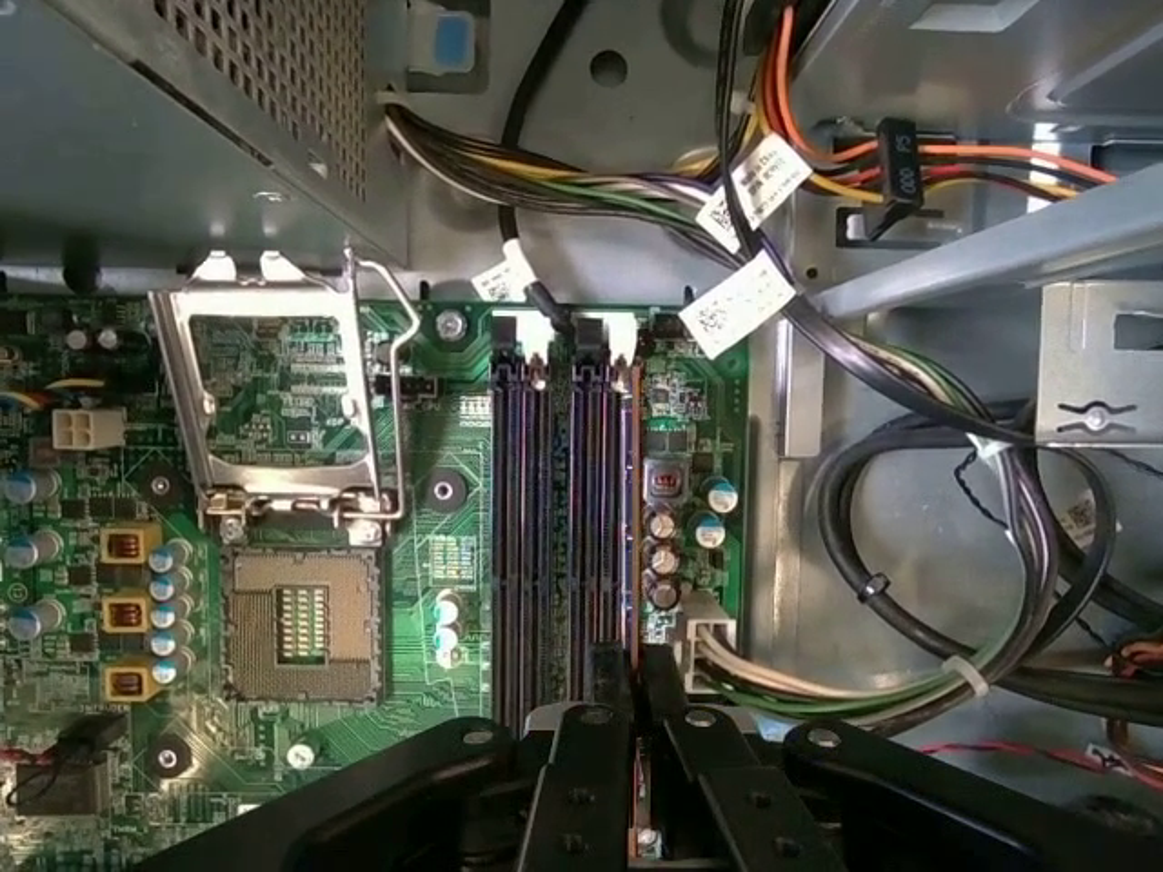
will need to grip the open processor socket at pixel (291, 616), how wide is it
Options: 3.9 cm | 1.7 cm | 6.0 cm | 2.5 cm
Answer: 3.9 cm
What's the range from the camera to the motherboard at pixel (437, 544)?
Options: 2.1 cm | 9.2 cm | 4.5 cm | 19.2 cm
Answer: 19.2 cm
What's the depth to the white end latches at pixel (546, 329)?
Options: 49.9 cm | 10.1 cm | 17.2 cm | 29.3 cm
Answer: 17.2 cm
